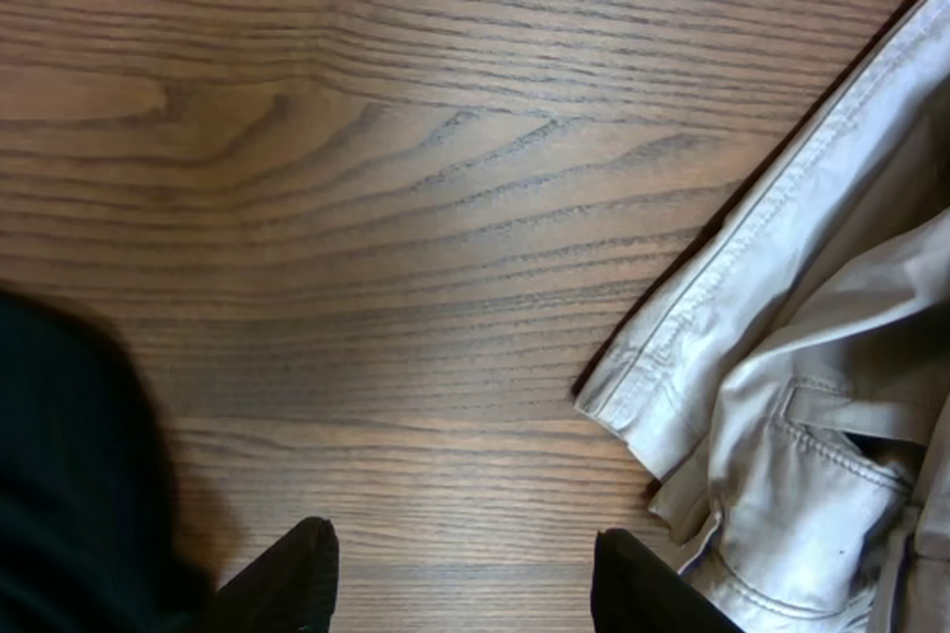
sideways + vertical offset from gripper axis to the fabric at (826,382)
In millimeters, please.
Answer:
Move the gripper 130 millimeters right and 39 millimeters down.
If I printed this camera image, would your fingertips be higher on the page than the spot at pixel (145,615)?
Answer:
Yes.
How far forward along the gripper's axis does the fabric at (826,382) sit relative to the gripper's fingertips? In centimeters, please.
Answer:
I'd say 11.9 centimeters.
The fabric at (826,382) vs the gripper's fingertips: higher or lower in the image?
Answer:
The fabric at (826,382) is higher in the image.
